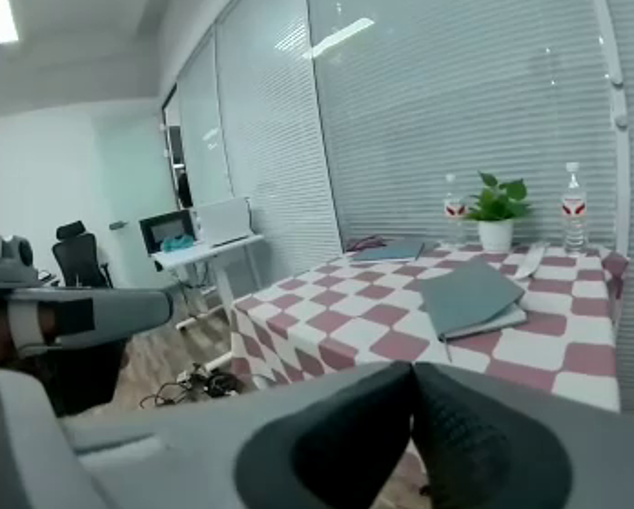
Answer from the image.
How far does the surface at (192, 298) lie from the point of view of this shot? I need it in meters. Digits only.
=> 2.665
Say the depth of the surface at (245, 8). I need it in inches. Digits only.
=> 57.4
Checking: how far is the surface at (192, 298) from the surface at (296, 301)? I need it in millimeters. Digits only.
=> 2298
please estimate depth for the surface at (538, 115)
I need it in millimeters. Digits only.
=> 516
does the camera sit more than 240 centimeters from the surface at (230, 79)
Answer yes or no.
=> No
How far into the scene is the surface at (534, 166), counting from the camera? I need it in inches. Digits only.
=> 22.4
